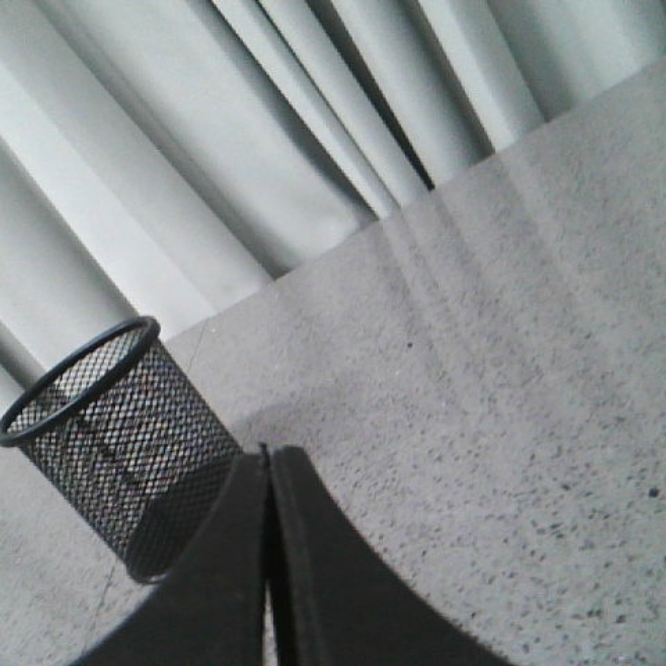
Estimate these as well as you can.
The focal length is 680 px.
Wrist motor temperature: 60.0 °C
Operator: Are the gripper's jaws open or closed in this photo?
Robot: Closed, or very nearly
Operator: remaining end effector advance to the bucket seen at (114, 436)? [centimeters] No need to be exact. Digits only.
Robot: 15
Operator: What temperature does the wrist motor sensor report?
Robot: 60.0 °C
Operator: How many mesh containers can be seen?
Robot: One
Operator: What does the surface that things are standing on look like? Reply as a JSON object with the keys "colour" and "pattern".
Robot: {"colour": "grey", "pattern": "speckled"}
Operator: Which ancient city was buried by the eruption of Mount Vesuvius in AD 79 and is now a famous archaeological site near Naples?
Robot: The city was Pompeii.
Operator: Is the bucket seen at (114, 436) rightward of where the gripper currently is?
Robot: no
